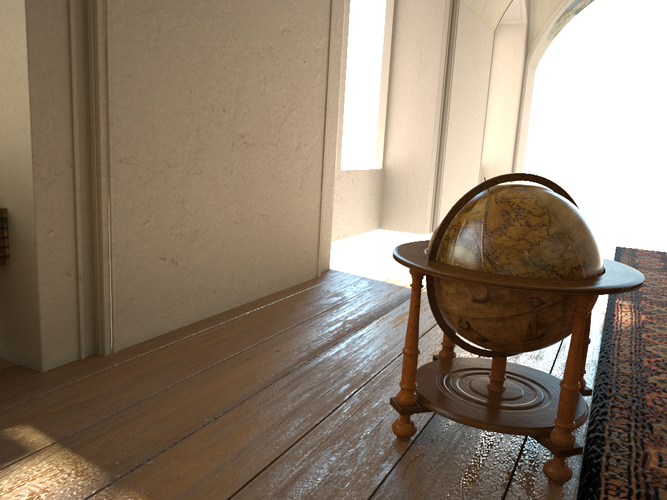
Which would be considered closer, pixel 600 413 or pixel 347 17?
pixel 600 413

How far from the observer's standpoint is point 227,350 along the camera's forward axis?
14.0 feet

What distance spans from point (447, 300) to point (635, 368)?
2.23 metres

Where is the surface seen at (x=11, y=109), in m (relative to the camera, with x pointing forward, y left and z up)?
(3.45, 1.92, 0.91)

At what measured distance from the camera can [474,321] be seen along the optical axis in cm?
286

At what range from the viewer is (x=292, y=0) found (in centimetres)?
550

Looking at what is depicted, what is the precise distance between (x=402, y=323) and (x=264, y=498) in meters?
2.82

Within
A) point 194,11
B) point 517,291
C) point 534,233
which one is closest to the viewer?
point 517,291

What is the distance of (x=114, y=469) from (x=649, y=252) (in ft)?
31.8

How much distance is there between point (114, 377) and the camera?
3671 millimetres

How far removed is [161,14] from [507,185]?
2.72 m

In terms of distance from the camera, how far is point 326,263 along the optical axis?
23.4 ft

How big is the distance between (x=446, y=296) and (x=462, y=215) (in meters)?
0.42

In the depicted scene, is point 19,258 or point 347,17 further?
point 347,17

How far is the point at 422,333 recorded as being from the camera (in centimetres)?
492

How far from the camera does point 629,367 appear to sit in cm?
432

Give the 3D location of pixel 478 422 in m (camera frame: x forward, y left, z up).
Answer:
(2.84, -0.71, -0.79)

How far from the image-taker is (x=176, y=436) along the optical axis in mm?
2999

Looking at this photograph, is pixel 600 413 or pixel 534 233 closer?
pixel 534 233

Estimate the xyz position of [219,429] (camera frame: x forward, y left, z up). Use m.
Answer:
(3.10, 0.61, -0.90)

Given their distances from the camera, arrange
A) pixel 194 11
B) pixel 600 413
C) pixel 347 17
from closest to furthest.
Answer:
pixel 600 413 < pixel 194 11 < pixel 347 17

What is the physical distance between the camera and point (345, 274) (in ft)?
23.0

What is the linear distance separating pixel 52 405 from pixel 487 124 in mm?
16244
